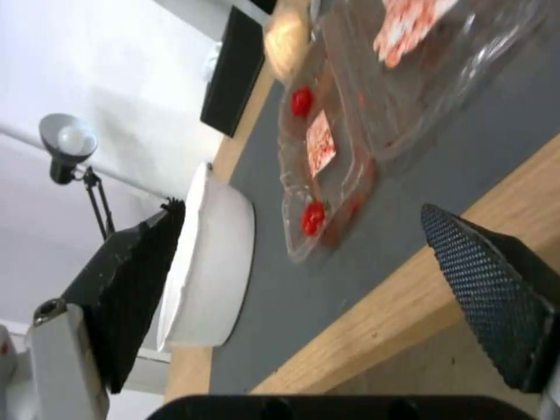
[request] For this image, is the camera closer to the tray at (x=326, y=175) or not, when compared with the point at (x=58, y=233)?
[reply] yes
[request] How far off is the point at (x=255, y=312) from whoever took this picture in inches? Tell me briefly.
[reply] The point at (x=255, y=312) sits about 14.8 in away.
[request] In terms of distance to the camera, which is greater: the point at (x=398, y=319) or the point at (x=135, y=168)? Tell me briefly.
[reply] That's the point at (x=135, y=168).
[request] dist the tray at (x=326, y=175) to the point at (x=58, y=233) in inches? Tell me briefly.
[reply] 49.5 in
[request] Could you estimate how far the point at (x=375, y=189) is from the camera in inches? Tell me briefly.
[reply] I'd estimate 8.9 in.
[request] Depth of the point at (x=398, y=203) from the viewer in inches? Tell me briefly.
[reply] Its depth is about 8.0 in.
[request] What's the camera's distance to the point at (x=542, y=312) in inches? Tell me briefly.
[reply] The camera is 2.7 in from the point at (x=542, y=312).
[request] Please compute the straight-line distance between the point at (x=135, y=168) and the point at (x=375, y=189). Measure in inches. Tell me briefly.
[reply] Looks like 39.1 in.
